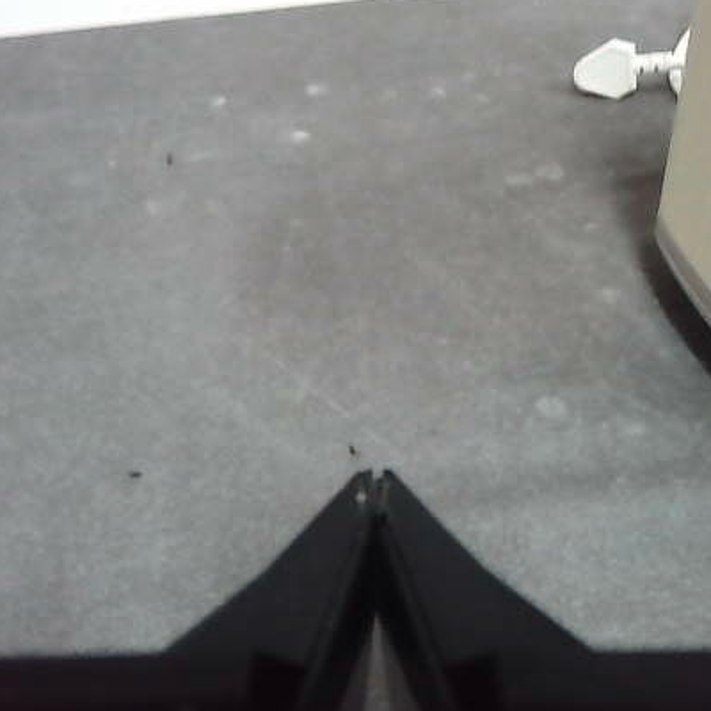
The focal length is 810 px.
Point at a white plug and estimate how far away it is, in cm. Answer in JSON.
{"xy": [607, 73], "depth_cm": 48.5}
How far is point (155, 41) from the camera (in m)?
0.619
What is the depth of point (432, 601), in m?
0.088
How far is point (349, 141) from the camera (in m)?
0.465
